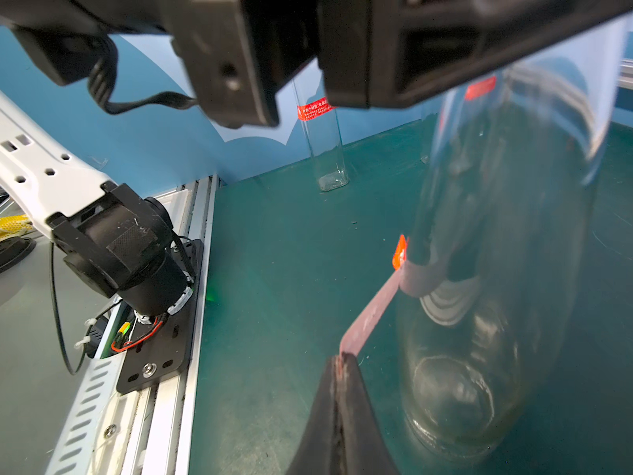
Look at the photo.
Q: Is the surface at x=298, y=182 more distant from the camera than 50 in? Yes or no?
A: no
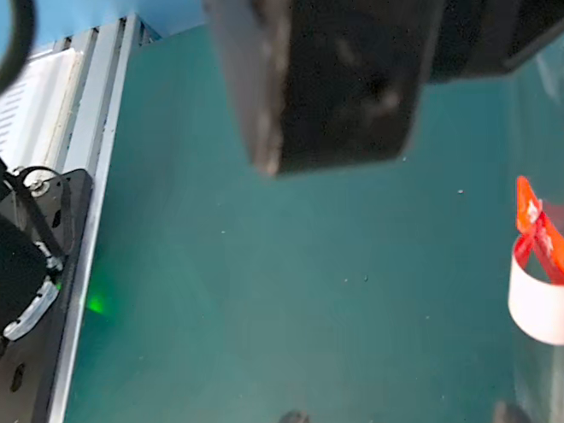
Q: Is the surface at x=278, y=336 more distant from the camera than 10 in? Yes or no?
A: yes
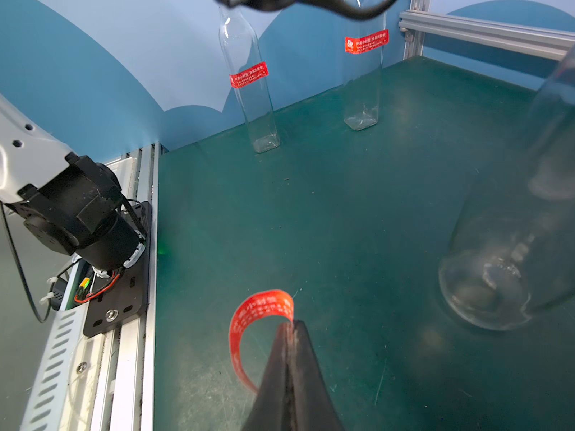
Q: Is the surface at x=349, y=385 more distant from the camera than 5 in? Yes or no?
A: yes
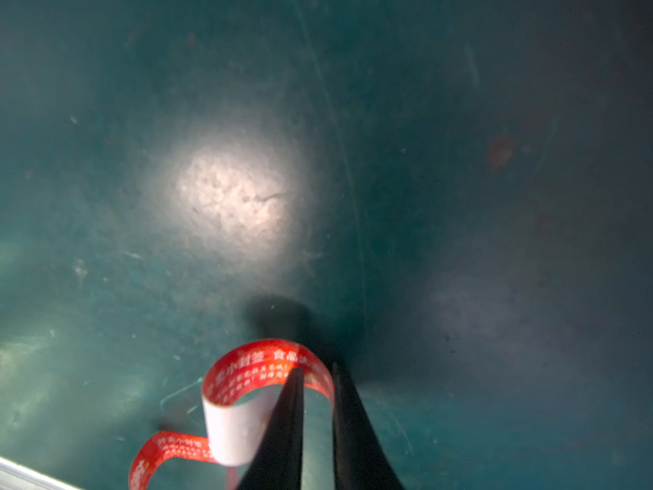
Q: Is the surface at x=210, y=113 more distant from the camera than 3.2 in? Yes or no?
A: no
